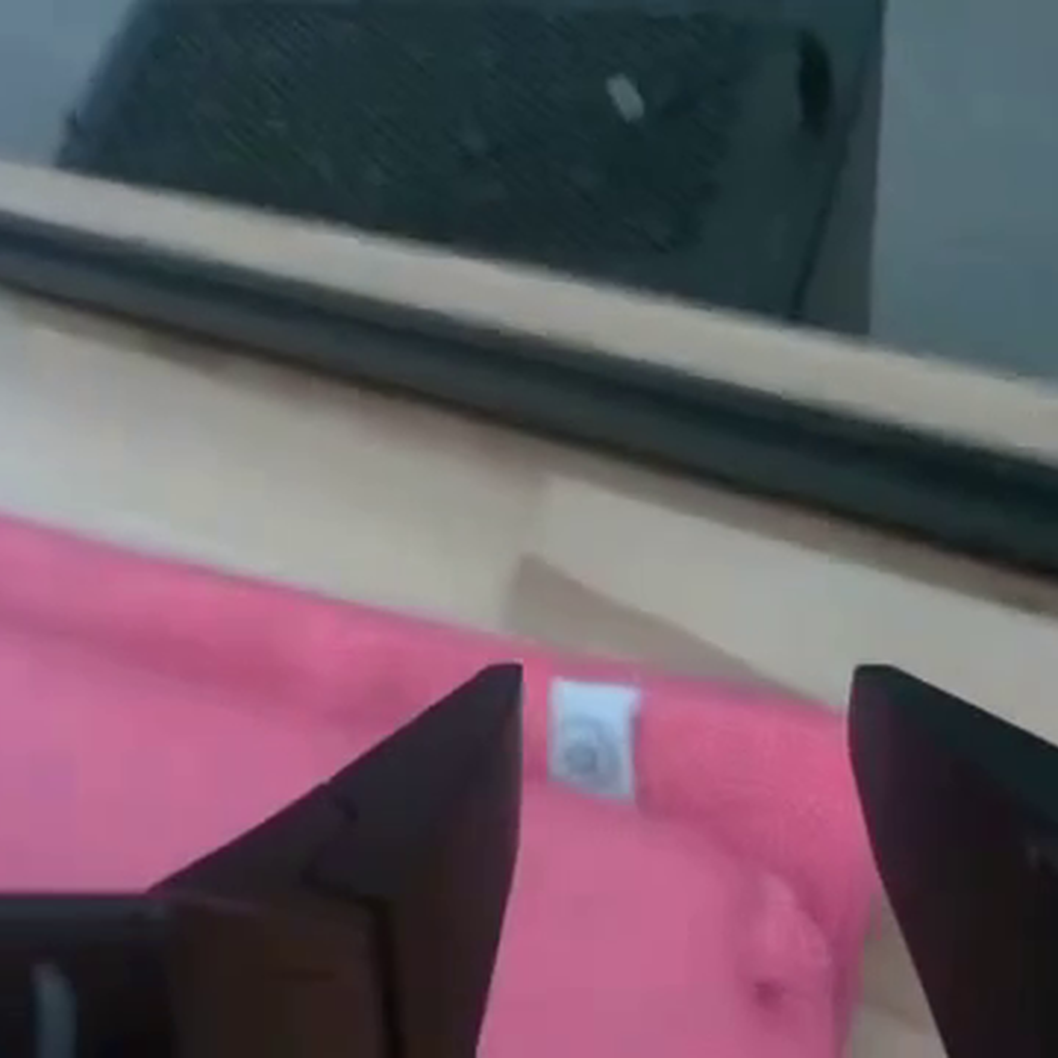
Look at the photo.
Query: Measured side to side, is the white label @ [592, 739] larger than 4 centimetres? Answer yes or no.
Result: no
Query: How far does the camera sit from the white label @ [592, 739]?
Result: 21.8 centimetres
